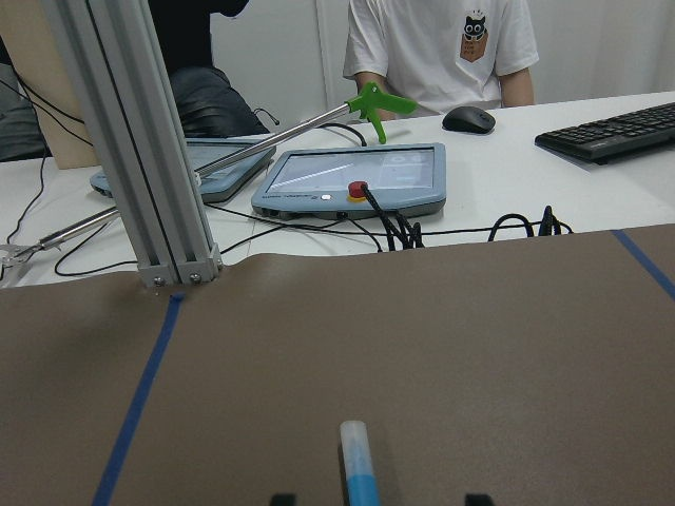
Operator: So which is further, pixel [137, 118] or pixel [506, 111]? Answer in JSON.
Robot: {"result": "pixel [506, 111]"}
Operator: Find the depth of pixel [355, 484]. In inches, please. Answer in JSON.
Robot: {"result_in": 10.2}
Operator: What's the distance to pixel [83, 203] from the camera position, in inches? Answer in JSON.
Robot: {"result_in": 34.8}
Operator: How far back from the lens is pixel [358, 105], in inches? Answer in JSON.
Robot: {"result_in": 36.6}
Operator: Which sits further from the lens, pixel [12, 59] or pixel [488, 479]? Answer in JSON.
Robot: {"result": "pixel [12, 59]"}
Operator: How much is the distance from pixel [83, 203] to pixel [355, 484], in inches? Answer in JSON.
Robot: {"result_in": 31.9}
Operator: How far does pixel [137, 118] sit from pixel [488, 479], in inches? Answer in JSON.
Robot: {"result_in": 13.2}
